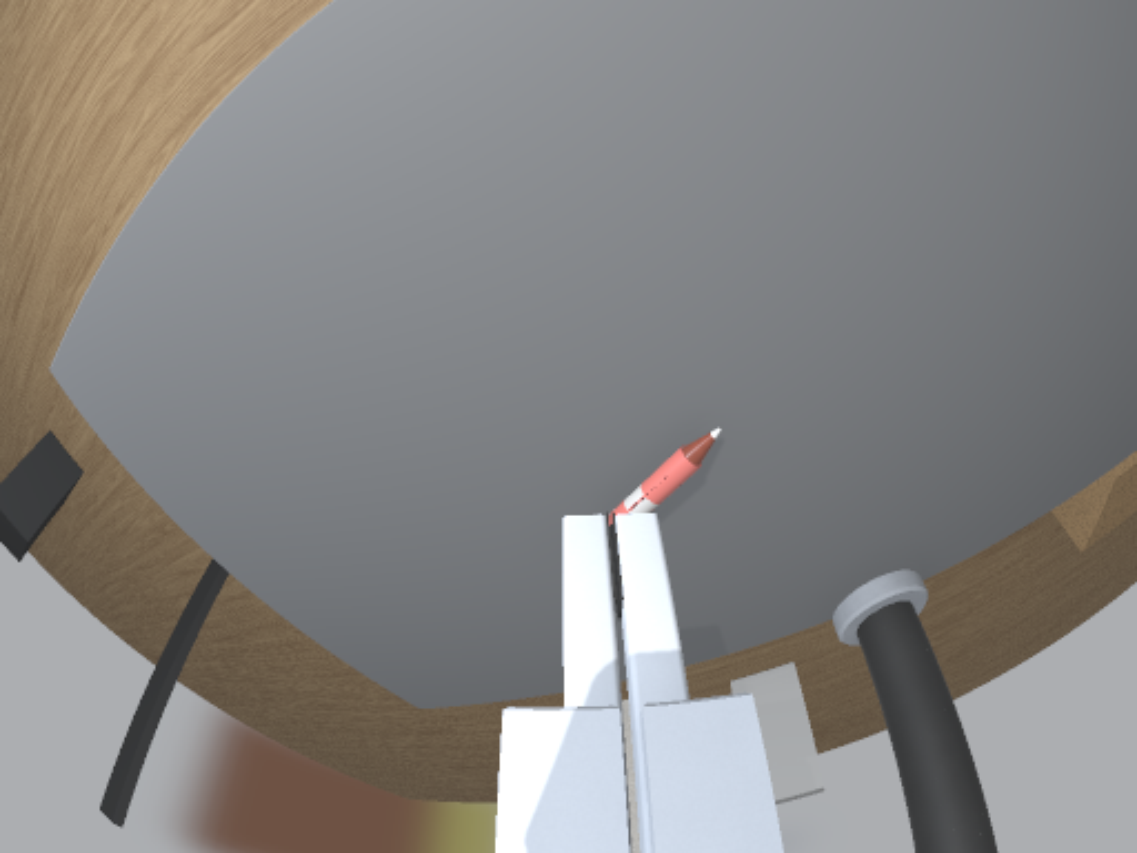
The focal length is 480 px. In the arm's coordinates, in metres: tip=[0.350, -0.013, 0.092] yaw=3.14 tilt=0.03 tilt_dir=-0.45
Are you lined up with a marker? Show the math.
Marker: at (667, 476)
Spot straight below the gripper: (596, 343)
Offset right in the picture ≈ 0.036 m
Offset up in the picture ≈ -0.069 m
Picture right, in the arm's axes = (cos(yaw), sin(yaw)) = (cos(3.14), sin(3.14)) = (-1.000, 0.002)
Picture up, in the arm's axes = (-sin(yaw), cos(yaw)) = (-0.002, -1.000)
Move = offset right × picture right + offset up × picture up = 0.036 × (-1.000, 0.002) + (-0.069) × (-0.002, -1.000) = (-0.036, 0.069) m
Target = tip + move = (0.350, -0.013) + (-0.036, 0.069) = (0.314, 0.056) m
Length of the move = √((-0.036)² + 0.069²) = 0.078 m
Lined up (within 0.02 m)? 0.078 ≥ 0.02, so no
